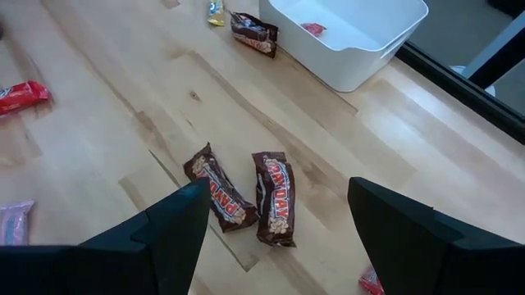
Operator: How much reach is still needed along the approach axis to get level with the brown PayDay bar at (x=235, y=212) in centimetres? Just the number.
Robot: 11
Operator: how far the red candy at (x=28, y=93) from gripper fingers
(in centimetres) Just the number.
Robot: 35
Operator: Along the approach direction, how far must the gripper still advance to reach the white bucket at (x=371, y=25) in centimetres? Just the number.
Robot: 34
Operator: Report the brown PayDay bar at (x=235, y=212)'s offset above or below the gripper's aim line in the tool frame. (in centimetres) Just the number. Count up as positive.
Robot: -9
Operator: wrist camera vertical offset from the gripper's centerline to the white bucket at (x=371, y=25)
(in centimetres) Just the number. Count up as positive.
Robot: 9
